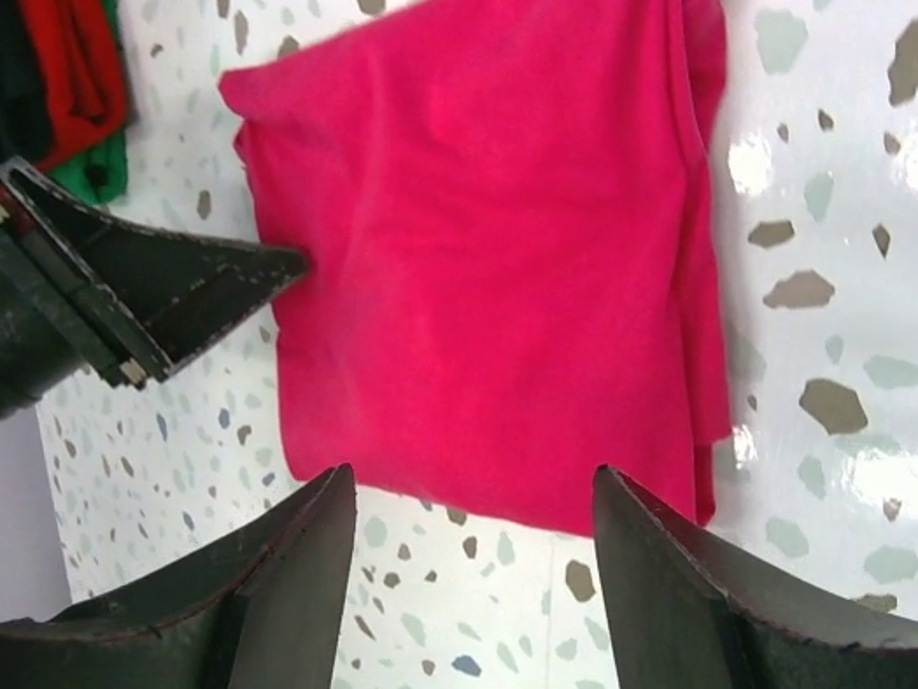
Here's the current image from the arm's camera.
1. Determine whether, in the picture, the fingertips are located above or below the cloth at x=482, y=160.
below
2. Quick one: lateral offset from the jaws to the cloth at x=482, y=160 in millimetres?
right: 3 millimetres
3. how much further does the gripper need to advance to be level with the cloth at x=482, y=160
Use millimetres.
150 millimetres
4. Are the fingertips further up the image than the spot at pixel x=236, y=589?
yes
